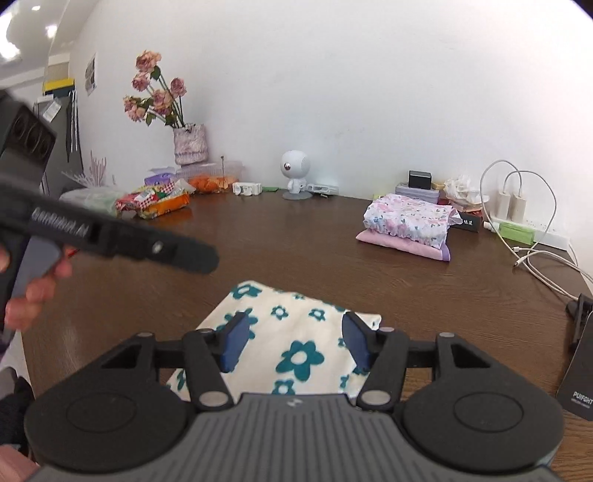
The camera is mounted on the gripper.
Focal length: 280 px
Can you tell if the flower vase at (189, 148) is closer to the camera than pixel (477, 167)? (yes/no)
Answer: No.
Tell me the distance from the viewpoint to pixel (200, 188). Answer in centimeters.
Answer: 87 cm from the camera.
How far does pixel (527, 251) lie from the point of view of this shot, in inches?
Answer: Estimated at 16 in.
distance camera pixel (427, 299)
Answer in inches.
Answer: Around 13 in.
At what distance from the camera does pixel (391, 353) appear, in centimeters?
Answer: It's roughly 8 cm from the lens.
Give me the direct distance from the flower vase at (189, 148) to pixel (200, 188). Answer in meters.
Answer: The distance is about 0.21 m.
